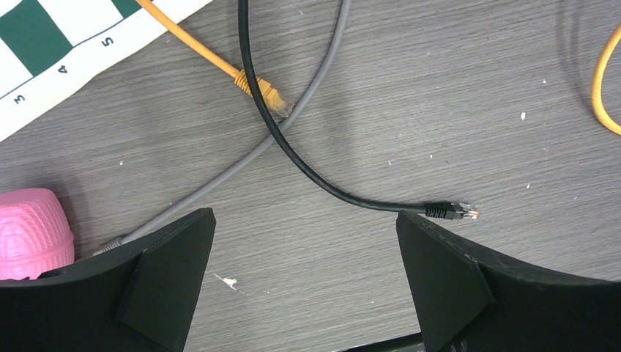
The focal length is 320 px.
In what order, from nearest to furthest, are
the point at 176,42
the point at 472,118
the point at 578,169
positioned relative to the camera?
the point at 176,42 → the point at 472,118 → the point at 578,169

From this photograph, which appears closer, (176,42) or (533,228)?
(176,42)

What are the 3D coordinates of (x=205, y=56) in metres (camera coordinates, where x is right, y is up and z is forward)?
(-0.070, 0.081, 0.212)

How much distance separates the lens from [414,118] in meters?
0.245

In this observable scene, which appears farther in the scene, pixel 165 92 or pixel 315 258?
pixel 315 258

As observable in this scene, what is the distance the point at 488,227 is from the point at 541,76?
0.427 feet

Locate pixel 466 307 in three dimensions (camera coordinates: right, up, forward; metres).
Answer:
(0.042, -0.035, 0.085)

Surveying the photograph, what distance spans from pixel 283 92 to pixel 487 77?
15.7cm

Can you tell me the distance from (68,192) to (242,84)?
155 mm

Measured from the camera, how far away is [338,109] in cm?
23.7

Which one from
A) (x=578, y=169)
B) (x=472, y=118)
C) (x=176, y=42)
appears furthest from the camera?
(x=578, y=169)

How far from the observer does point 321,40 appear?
22.2 centimetres

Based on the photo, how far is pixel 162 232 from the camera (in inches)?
4.34

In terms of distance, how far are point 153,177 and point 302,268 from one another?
0.140 metres

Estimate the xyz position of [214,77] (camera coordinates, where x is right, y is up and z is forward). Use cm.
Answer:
(-6.7, 7.0, 22.2)

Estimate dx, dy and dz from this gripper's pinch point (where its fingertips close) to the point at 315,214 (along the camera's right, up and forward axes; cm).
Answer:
(0.7, -1.2, 11.0)

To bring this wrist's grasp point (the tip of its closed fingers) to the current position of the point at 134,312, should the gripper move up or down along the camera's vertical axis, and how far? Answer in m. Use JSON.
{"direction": "down", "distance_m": 0.017}

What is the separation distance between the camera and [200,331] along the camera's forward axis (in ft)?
0.918

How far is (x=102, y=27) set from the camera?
0.206 metres

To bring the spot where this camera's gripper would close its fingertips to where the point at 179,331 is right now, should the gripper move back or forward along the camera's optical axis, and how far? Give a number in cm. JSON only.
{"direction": "back", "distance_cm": 3.9}

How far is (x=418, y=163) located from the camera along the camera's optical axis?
10.06 inches

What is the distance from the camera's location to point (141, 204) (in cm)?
24.3

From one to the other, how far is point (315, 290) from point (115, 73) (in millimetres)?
229

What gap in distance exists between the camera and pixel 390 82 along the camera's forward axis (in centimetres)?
23.5

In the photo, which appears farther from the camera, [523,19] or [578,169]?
[578,169]

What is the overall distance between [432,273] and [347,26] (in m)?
0.180

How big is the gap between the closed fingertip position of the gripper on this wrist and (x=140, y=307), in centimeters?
7.9
